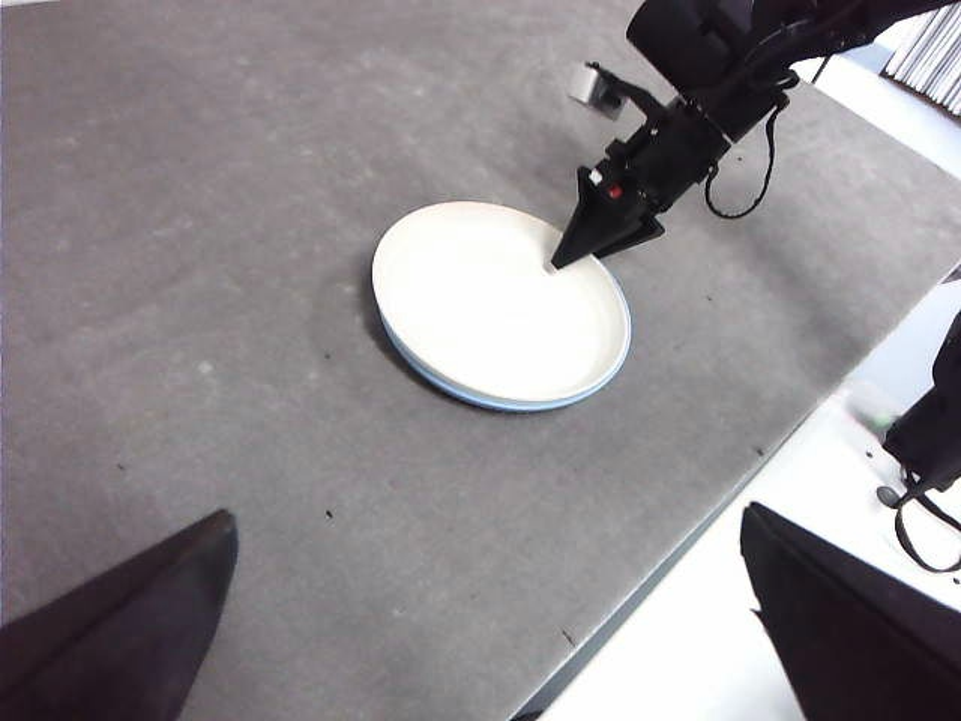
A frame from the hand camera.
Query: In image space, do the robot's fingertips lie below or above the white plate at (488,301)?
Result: below
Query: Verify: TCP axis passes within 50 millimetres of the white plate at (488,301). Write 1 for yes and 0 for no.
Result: 0
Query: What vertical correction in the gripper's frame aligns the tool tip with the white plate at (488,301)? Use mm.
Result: down by 74 millimetres
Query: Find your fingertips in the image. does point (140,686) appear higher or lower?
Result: lower
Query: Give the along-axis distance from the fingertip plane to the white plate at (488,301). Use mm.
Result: 418 millimetres
